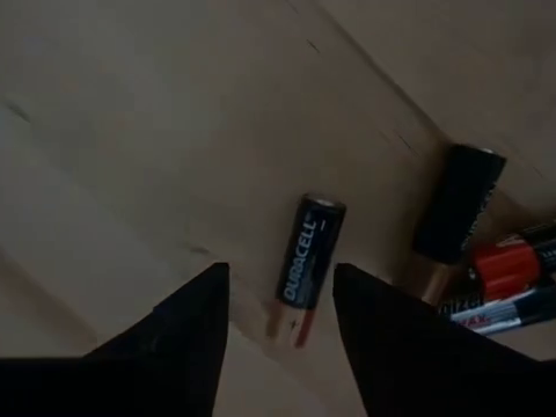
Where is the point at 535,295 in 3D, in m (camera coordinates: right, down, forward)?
(0.071, 0.024, 0.109)

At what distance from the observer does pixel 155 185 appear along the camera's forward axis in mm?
121

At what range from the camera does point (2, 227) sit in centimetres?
12.9

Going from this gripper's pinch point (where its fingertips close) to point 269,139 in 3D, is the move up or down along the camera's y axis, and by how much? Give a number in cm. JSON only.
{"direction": "up", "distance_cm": 4.0}

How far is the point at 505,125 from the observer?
4.30 inches

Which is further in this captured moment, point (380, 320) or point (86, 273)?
point (86, 273)

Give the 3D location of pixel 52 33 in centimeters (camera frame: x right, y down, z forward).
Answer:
(-6.9, -5.4, 11.0)

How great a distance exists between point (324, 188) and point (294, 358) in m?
0.06

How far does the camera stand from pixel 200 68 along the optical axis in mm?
110

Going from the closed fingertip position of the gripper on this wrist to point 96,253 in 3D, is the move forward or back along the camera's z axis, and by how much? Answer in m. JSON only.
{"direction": "forward", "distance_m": 0.019}

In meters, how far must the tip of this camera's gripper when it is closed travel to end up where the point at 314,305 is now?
0.02

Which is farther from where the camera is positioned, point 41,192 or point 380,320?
point 41,192

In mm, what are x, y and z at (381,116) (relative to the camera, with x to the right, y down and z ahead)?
(30, -27, 111)

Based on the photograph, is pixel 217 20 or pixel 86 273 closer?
pixel 217 20

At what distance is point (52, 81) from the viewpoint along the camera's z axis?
11.4cm

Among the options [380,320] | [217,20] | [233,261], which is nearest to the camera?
[380,320]

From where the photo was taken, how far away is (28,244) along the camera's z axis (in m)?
0.13

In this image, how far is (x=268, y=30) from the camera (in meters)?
0.11

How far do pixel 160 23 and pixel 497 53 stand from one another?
0.09 m

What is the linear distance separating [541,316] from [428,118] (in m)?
0.07

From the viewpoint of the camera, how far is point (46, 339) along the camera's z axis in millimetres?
141

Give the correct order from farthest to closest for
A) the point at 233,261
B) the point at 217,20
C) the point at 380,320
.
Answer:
the point at 233,261, the point at 217,20, the point at 380,320

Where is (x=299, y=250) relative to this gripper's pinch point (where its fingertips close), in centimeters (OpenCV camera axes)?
(0.4, -0.6, 0.6)

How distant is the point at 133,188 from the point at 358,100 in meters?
0.08

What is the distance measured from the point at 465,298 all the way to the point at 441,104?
56mm

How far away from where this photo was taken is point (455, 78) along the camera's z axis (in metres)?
0.11

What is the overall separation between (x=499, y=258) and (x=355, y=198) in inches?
1.67
